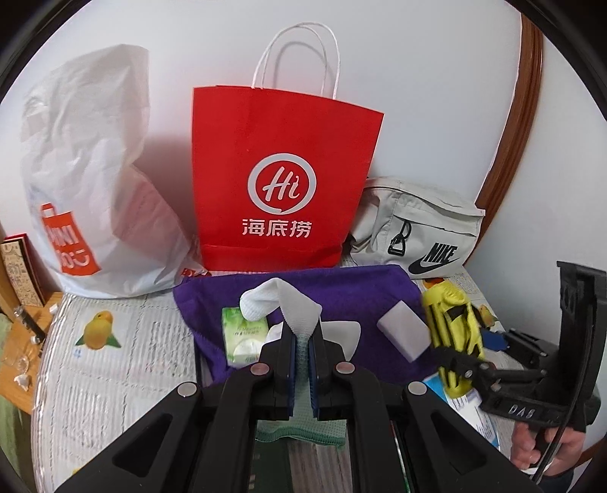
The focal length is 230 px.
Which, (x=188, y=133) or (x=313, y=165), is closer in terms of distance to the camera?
(x=313, y=165)

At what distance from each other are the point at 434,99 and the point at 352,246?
1.199ft

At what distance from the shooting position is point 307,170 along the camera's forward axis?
10.58 inches

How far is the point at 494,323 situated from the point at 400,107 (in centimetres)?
50.9

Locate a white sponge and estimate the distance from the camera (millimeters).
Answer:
[402,330], 294 millimeters

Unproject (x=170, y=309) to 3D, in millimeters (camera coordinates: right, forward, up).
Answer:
(-183, 289, -65)

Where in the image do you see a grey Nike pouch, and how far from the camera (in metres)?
[417, 235], 0.370 metres

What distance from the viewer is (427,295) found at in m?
0.169

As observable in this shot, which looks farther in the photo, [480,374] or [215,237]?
[215,237]

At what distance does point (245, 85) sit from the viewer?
0.891 feet

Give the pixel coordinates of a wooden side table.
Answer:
(23, 341)

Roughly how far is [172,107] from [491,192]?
2.567 ft

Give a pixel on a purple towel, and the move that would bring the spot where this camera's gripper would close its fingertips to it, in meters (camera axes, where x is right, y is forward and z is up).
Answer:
(342, 284), offset (0.069, 0.243, 0.000)

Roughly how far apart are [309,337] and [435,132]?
50.6 cm

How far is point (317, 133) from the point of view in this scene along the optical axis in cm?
23.9

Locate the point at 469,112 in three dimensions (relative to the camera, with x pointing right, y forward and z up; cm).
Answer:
(39.6, 34.6, 35.1)

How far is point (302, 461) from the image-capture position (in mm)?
183

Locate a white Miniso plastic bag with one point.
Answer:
(87, 182)

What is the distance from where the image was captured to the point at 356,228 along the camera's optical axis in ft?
1.269

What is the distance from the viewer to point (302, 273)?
344mm

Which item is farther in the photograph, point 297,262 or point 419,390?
point 297,262

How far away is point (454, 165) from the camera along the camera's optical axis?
44.4cm

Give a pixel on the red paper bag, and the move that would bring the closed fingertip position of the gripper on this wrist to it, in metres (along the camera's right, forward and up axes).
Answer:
(281,182), offset (-0.022, 0.143, 0.134)
